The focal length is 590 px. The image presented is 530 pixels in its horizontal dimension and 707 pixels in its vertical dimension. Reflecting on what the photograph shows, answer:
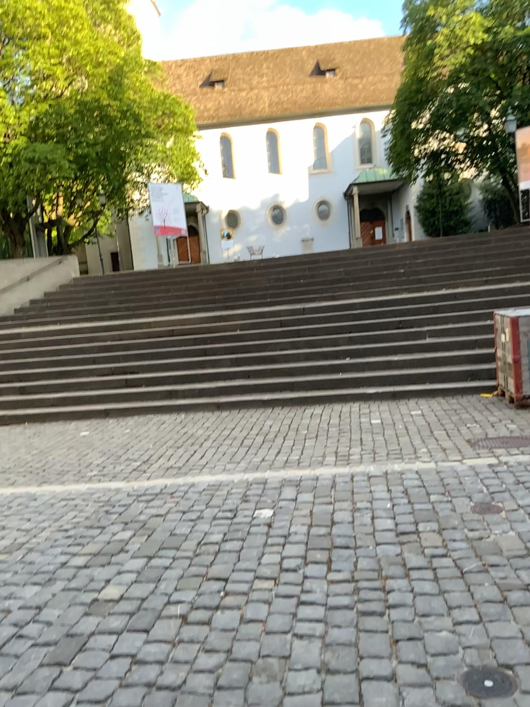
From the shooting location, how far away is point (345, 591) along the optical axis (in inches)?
107

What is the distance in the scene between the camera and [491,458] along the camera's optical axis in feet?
15.3

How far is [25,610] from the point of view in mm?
2826

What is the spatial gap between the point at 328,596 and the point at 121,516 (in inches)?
78.0

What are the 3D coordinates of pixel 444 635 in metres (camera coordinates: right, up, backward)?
(0.70, -1.12, -2.27)

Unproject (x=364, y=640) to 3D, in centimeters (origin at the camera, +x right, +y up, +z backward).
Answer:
(39, -115, -229)

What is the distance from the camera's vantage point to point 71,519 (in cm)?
420

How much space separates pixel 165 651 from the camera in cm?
235

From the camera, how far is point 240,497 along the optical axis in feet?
14.4

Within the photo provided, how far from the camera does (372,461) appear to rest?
16.1 feet

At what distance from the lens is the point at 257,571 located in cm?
302

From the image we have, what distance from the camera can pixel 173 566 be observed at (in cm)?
319

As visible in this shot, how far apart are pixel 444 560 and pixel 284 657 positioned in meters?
1.13

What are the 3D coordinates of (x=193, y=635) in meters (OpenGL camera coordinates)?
(-0.29, -1.21, -2.44)

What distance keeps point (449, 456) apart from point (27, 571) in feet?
10.7
